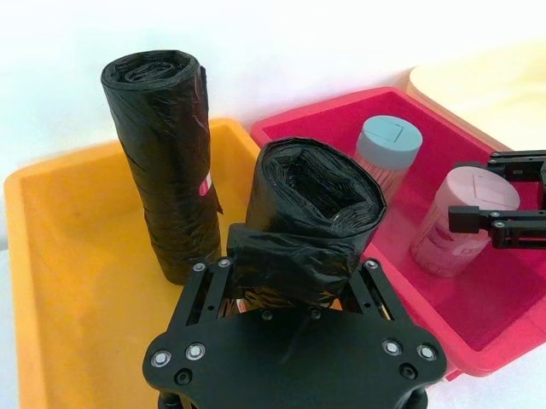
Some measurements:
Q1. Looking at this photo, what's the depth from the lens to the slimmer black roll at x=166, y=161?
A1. 18 cm

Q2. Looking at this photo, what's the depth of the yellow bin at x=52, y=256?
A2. 24 cm

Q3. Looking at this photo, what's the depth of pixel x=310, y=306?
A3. 12 cm

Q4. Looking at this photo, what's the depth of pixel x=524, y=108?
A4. 49 cm

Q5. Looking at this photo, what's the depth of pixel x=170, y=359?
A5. 10 cm

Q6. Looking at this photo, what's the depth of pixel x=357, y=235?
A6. 12 cm

